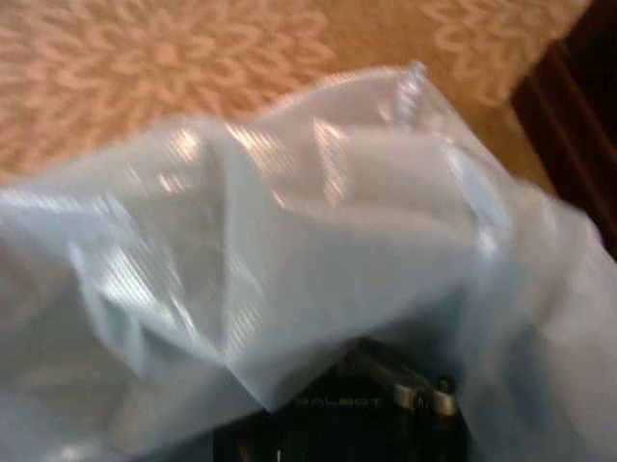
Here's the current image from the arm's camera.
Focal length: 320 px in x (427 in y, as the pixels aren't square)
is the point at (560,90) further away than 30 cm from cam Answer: Yes.
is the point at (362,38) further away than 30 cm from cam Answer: Yes.
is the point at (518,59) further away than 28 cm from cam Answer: Yes.
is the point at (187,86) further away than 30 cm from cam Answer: Yes.
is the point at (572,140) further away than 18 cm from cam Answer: Yes.
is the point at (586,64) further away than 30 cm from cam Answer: Yes.
